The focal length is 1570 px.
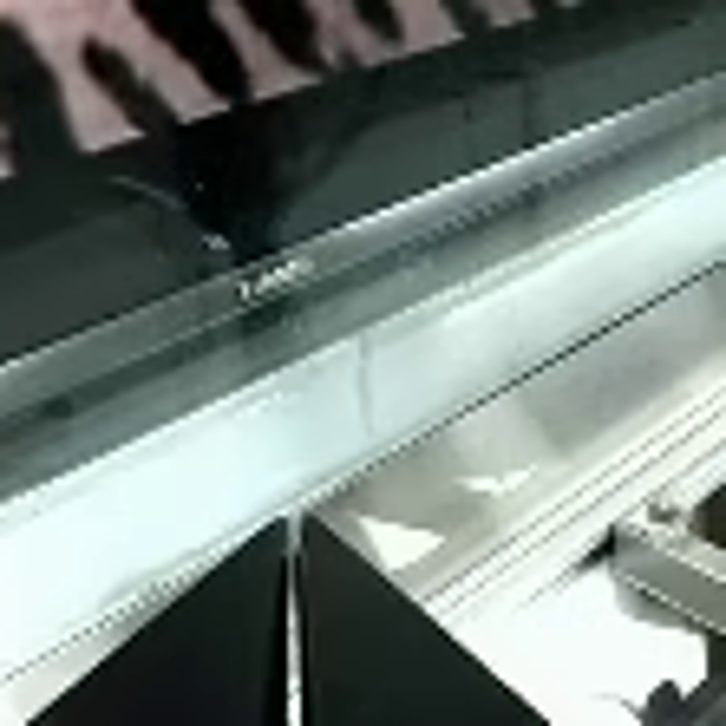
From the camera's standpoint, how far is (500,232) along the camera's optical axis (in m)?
0.52

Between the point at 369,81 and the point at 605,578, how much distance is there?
193 mm

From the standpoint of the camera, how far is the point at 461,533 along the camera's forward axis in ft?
1.64

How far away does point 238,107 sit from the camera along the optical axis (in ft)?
1.38

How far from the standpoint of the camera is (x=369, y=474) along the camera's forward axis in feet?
1.50

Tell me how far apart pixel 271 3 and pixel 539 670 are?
24.4 cm

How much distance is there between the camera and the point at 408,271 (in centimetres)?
48.2

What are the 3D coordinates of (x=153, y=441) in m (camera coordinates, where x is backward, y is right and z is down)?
(-0.396, -0.053, 0.020)

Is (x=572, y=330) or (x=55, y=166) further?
(x=572, y=330)

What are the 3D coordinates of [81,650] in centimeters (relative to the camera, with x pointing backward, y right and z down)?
(-38.5, -6.9, 7.1)

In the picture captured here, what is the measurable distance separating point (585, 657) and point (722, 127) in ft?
0.71

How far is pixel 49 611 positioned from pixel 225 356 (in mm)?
92

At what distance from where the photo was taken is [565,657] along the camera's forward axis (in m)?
0.55

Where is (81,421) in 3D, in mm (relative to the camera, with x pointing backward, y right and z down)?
(-396, -71, 15)

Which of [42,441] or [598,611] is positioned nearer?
[42,441]

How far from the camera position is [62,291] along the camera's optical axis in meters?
0.39

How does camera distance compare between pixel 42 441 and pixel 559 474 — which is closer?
pixel 42 441

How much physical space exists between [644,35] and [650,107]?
0.086 feet

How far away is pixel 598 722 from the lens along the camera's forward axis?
1.894ft

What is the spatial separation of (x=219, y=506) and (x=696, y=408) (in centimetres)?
24.8

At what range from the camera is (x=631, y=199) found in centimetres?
56.8
